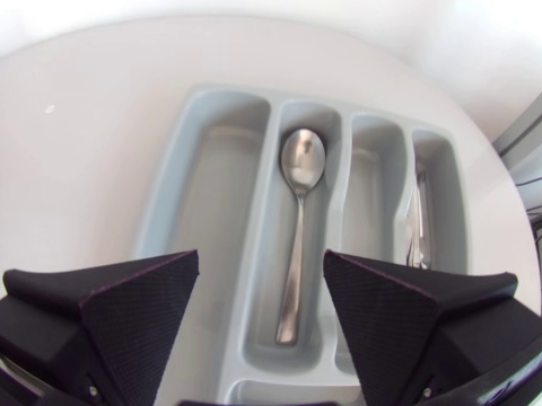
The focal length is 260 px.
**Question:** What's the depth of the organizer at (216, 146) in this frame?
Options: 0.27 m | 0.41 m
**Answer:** 0.27 m

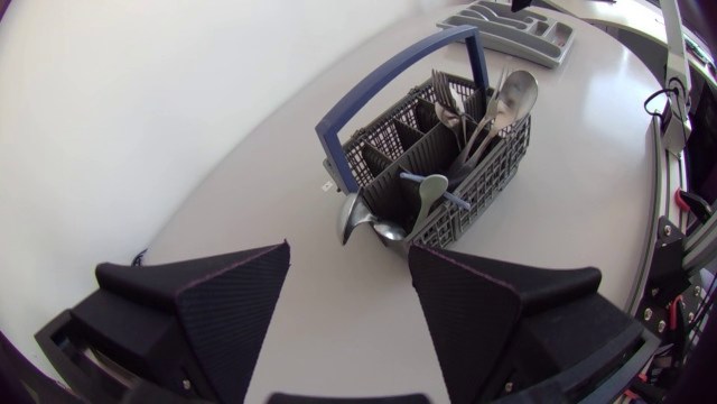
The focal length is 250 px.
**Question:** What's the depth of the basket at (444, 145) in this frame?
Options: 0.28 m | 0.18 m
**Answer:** 0.28 m

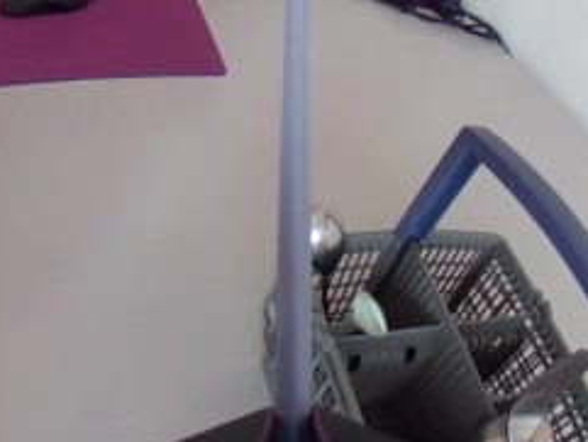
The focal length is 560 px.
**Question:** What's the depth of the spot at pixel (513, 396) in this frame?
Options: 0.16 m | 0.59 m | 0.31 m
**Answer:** 0.31 m

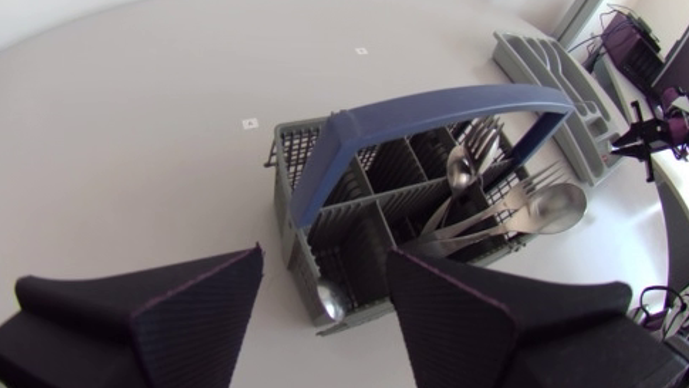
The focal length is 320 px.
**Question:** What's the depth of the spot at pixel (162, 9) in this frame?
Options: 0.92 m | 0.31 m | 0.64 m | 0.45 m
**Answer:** 0.45 m

